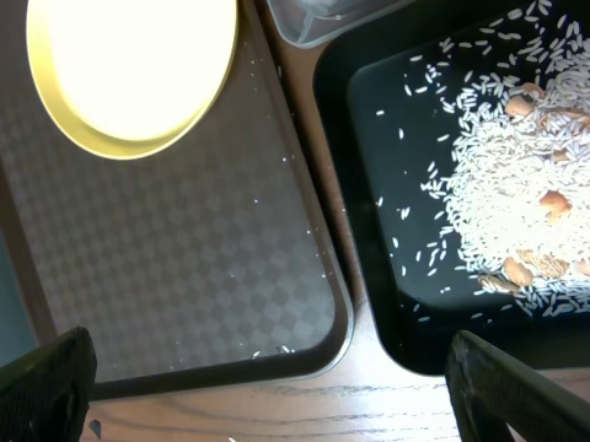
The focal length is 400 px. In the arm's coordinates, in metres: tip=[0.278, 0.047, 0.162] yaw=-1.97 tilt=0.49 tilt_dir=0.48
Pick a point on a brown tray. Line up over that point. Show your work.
Brown tray: at (169, 244)
Spot straight below the gripper: (364, 251)
Error right in the image ≈ -0.153 m
Error up in the image ≈ -0.011 m
Image right, in the arm's axes = (cos(yaw), sin(yaw)) = (cos(-1.97), sin(-1.97)) = (-0.389, -0.921)
Image up, in the arm's axes = (-sin(yaw), cos(yaw)) = (0.921, -0.389)
Move = error right × image right + error up × image up = -0.153 × (-0.389, -0.921) + (-0.011) × (0.921, -0.389) = (0.049, 0.145) m
New position = tip + move = (0.278, 0.047) + (0.049, 0.145) = (0.327, 0.192) m
Length of the move = √(0.049² + 0.145²) = 0.153 m
Already lined up (within 0.02 m)? 0.153 ≥ 0.02, so no
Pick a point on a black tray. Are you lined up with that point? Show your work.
Black tray: at (382, 163)
Spot straight below the gripper: (364, 251)
Error right in the image ≈ 0.006 m
Error up in the image ≈ 0.051 m
Image right, in the arm's axes = (cos(yaw), sin(yaw)) = (cos(-1.97), sin(-1.97)) = (-0.389, -0.921)
Image up, in the arm's axes = (-sin(yaw), cos(yaw)) = (0.921, -0.389)
Move = error right × image right + error up × image up = 0.006 × (-0.389, -0.921) + 0.051 × (0.921, -0.389) = (0.045, -0.025) m
New position = tip + move = (0.278, 0.047) + (0.045, -0.025) = (0.323, 0.022) m
Length of the move = √(0.045² + (-0.025)²) = 0.051 m
Lined up (within 0.02 m)? 0.051 ≥ 0.02, so no
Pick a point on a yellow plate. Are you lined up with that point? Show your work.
Yellow plate: at (130, 57)
Spot straight below the gripper: (364, 251)
Error right in the image ≈ -0.180 m
Error up in the image ≈ 0.131 m
Image right, in the arm's axes = (cos(yaw), sin(yaw)) = (cos(-1.97), sin(-1.97)) = (-0.389, -0.921)
Image up, in the arm's axes = (-sin(yaw), cos(yaw)) = (0.921, -0.389)
Move = error right × image right + error up × image up = -0.180 × (-0.389, -0.921) + 0.131 × (0.921, -0.389) = (0.191, 0.115) m
New position = tip + move = (0.278, 0.047) + (0.191, 0.115) = (0.469, 0.162) m
Length of the move = √(0.191² + 0.115²) = 0.223 m
Lined up (within 0.02 m)? 0.223 ≥ 0.02, so no
